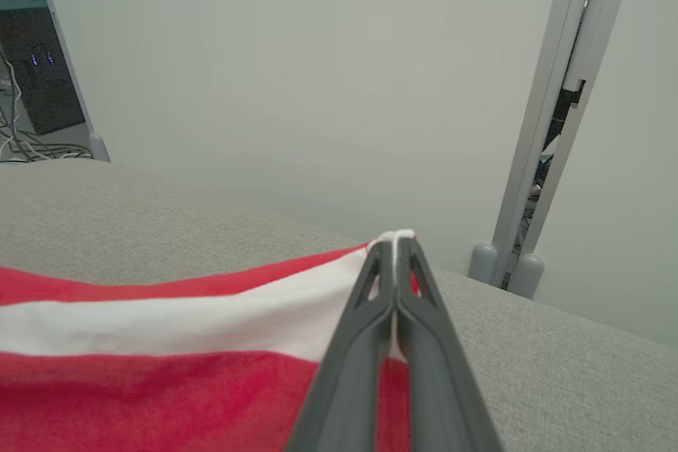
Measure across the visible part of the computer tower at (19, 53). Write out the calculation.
Real size ≈ 42.1 cm
Opposite edges: (5, 9), (46, 132)
Size in pixels = sqrt((46 - 5)^2 + (132 - 9)^2) = 130 px
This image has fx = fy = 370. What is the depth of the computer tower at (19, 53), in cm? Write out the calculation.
Distance = focal length * real size / size in pixels = 370 * 42.1 / 130 = 119.8 cm
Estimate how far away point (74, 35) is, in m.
0.75
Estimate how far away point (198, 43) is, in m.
0.64
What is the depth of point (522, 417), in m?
0.21
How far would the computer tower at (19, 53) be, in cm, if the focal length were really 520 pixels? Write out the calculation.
Distance = focal length * real size / size in pixels = 520 * 42.1 / 130 = 168.4 cm
